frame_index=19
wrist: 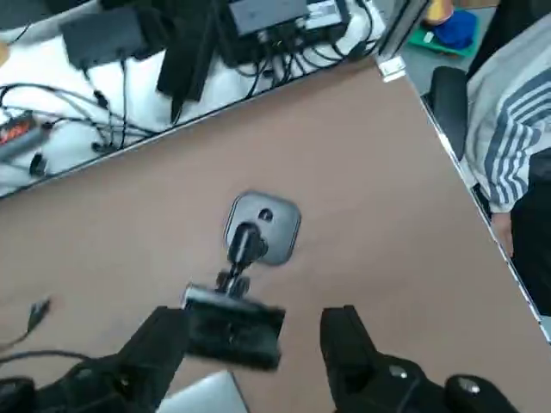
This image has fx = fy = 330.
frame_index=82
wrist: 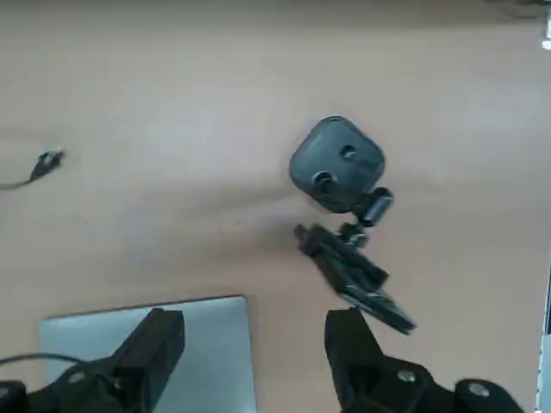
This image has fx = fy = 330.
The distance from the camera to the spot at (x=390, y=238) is 544 millimeters.
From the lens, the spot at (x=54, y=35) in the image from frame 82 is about 439 millimeters away.
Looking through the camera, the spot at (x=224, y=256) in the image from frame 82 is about 512 millimeters away.
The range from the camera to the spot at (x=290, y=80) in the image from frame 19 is 665 millimeters.
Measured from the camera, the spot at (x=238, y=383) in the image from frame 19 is 567 millimeters away.
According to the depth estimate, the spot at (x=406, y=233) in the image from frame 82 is 547 millimeters from the camera.
